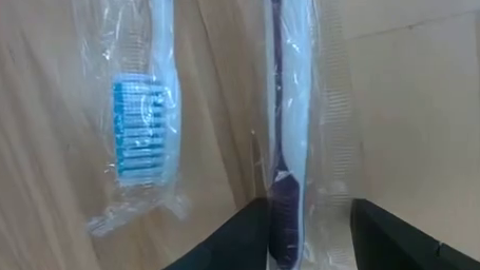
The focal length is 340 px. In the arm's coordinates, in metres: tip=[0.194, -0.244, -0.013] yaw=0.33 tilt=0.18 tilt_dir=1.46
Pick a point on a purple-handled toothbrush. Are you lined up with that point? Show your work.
Purple-handled toothbrush: at (284, 114)
Where the gripper would land: (311, 199)
Gap right in the picture ≈ -0.009 m
Gap up in the picture ≈ 0.029 m
Picture right, in the arm's axes = (cos(yaw), sin(yaw)) = (cos(0.33), sin(0.33)) = (0.946, 0.324)
Picture up, in the arm's axes = (-sin(yaw), cos(yaw)) = (-0.324, 0.946)
Move = gap right * picture right + gap up * picture up = -0.009 * (0.946, 0.324) + 0.029 * (-0.324, 0.946) = (-0.018, 0.025) m
Goal = tip + move = (0.194, -0.244) + (-0.018, 0.025) = (0.176, -0.219) m
Length of the move = sqrt((-0.018)^2 + 0.025^2) = 0.031 m
Lined up (within 0.02 m)? 0.031 >= 0.02, so no
